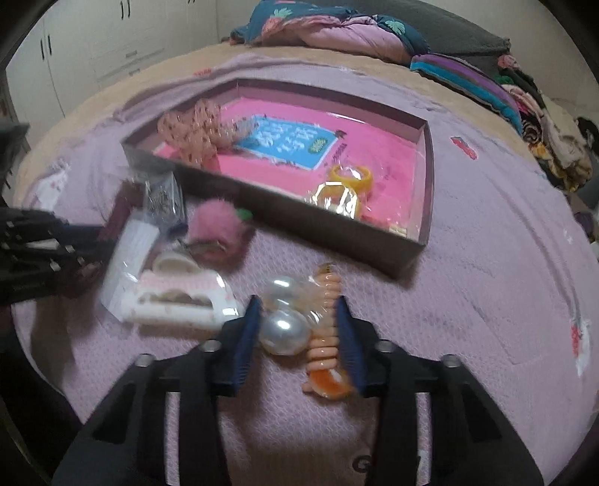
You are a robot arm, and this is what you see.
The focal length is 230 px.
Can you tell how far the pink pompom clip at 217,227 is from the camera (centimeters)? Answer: 12.7 cm
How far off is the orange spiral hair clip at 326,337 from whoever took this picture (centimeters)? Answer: 11.3 cm
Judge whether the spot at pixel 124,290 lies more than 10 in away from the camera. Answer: no
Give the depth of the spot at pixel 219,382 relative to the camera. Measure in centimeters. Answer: 6.3 cm
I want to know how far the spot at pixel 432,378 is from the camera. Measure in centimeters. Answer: 6.1 cm
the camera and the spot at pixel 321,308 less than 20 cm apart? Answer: yes
